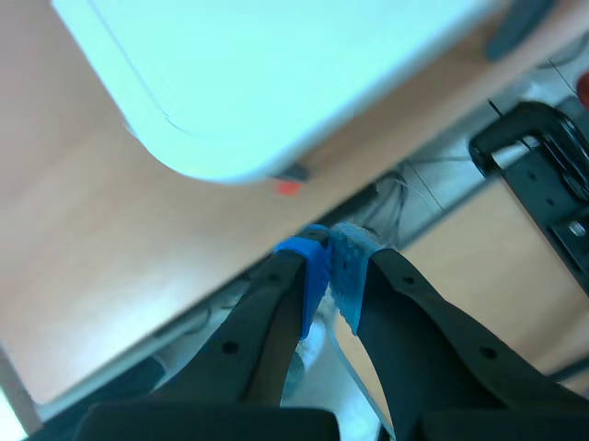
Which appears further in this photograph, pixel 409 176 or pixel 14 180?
pixel 409 176

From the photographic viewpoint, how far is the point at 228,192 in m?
0.439

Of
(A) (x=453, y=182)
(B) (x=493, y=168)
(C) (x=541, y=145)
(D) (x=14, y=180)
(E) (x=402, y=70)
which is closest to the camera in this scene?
(E) (x=402, y=70)

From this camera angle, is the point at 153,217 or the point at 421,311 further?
the point at 153,217

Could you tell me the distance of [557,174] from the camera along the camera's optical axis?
1.115 feet

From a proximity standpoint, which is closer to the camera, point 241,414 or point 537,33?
point 241,414

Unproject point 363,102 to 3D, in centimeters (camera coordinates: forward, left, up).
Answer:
(19.1, -3.5, 6.7)

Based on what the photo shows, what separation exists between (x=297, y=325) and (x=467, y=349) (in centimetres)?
5.0

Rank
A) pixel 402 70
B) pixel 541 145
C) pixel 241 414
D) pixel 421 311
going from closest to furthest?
1. pixel 241 414
2. pixel 421 311
3. pixel 402 70
4. pixel 541 145

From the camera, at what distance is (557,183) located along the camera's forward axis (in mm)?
341

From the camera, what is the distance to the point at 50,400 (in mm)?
519

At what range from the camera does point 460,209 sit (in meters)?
0.371

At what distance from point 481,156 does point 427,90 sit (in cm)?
15.7

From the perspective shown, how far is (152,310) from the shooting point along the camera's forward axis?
1.556ft

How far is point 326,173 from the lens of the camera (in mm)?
412

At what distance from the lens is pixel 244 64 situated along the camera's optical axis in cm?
18.5

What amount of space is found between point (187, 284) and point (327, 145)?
24.6 centimetres

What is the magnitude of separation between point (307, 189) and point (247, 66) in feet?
0.786

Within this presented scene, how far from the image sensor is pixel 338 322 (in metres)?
0.405

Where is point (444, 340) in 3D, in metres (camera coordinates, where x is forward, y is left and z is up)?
(0.071, -0.029, -0.022)

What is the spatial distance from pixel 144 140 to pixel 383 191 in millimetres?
951

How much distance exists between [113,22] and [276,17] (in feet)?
0.306

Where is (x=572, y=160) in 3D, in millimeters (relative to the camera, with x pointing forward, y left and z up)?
(325, -250, 62)
